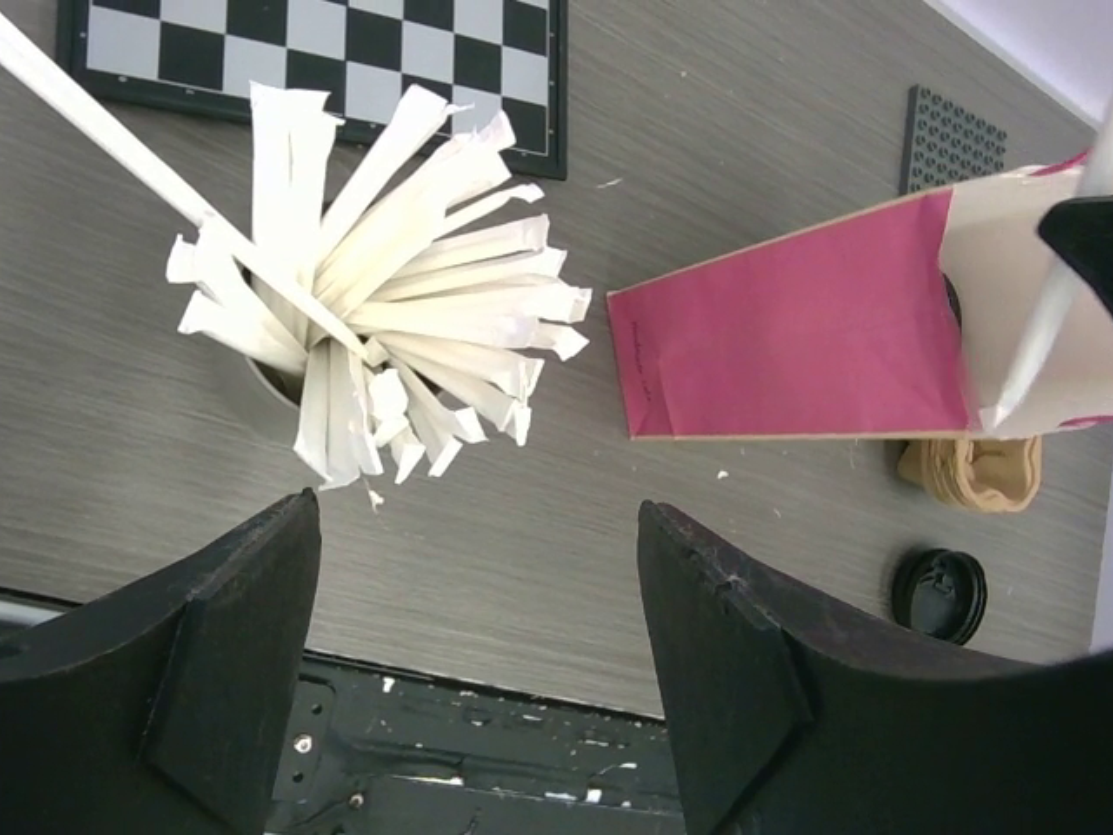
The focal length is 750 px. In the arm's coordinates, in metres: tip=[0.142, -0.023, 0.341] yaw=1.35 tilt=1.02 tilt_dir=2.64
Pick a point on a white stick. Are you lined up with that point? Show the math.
White stick: at (1049, 308)
Going straight down, the gripper lands at: (259, 494)
Gap right in the image ≈ 0.241 m
Gap up in the image ≈ 0.069 m
Image right, in the arm's axes = (cos(yaw), sin(yaw)) = (cos(1.35), sin(1.35)) = (0.219, 0.976)
Image up, in the arm's axes = (-sin(yaw), cos(yaw)) = (-0.976, 0.219)
Move = gap right × image right + gap up × image up = 0.241 × (0.219, 0.976) + 0.069 × (-0.976, 0.219) = (-0.015, 0.250) m
Target = tip + move = (0.142, -0.023) + (-0.015, 0.250) = (0.127, 0.227) m
Length of the move = √((-0.015)² + 0.250²) = 0.250 m
Lined up (within 0.02 m)? 0.250 ≥ 0.02, so no
